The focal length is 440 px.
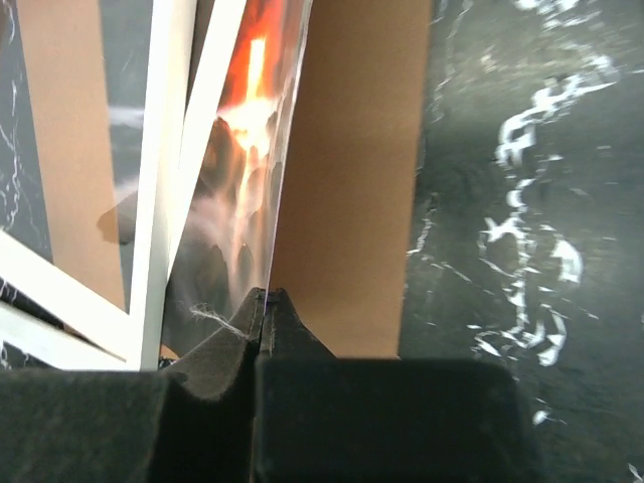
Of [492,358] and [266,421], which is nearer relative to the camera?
[266,421]

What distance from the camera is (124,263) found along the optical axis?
34.9 centimetres

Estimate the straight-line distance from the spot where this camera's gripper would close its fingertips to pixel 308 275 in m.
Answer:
0.154

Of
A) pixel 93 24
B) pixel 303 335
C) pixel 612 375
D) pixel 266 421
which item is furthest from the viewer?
pixel 93 24

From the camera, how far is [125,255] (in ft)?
1.134

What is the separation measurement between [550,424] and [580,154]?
0.166 metres

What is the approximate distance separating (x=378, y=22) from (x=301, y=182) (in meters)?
0.103

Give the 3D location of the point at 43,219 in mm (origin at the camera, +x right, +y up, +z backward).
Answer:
(-245, 19, -364)

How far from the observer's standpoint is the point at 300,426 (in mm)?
31

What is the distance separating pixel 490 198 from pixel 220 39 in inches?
7.61

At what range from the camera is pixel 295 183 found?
28.8cm

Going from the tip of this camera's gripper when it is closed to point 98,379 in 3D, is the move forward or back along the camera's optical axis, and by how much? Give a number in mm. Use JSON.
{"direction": "back", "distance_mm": 116}

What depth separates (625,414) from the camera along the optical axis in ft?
0.877

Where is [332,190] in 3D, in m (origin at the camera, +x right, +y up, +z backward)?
(0.006, 0.033, -0.282)

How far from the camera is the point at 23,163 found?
356 mm

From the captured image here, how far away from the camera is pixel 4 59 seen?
33.3cm

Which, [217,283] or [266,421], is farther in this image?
[217,283]

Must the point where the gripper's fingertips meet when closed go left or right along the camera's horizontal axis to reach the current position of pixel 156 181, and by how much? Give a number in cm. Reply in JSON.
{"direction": "left", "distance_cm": 9.3}

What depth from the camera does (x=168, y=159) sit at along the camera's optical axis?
0.293 m

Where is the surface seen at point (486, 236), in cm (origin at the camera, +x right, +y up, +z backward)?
(9.6, 0.3, -26.4)

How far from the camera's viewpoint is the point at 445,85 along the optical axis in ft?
0.816

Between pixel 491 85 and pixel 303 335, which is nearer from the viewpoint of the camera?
pixel 303 335

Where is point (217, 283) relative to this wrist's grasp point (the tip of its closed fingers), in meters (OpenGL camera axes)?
(-0.061, -0.013, -0.183)

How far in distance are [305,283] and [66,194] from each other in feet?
0.712

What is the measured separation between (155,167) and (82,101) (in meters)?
0.100

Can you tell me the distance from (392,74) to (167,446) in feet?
0.820

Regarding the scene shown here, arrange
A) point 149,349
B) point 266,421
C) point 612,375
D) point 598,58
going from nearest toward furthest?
1. point 266,421
2. point 598,58
3. point 612,375
4. point 149,349
